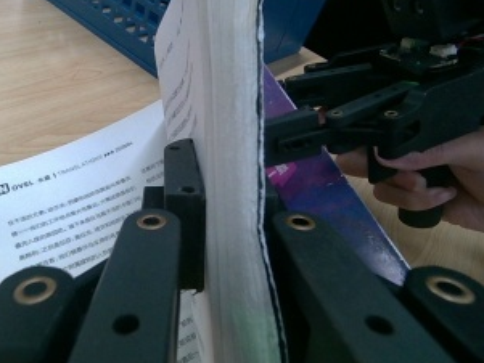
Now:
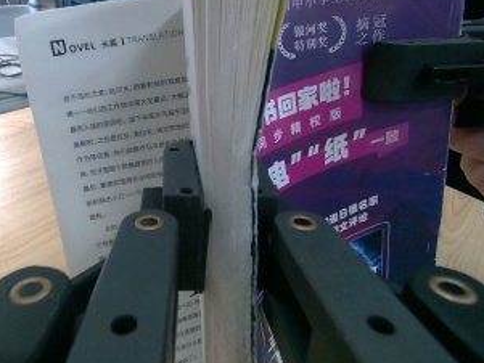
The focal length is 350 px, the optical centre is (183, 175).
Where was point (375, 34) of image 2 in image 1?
moved
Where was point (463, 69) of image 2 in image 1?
moved
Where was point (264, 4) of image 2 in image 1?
moved
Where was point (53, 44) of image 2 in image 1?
moved
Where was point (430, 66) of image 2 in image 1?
moved
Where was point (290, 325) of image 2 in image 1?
on the gripper
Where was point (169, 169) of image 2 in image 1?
on the gripper
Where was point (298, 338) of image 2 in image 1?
on the gripper
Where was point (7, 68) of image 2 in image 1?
out of view
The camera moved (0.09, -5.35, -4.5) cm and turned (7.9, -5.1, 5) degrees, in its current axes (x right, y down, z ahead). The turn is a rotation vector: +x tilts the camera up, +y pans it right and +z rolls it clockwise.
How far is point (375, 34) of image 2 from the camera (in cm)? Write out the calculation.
In image 1: it moved, so can't triangulate
Depth by eye ≈ 14.3 cm
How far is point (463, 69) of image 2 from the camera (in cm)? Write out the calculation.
In image 1: it moved, so can't triangulate
Depth by eye ≈ 13.7 cm
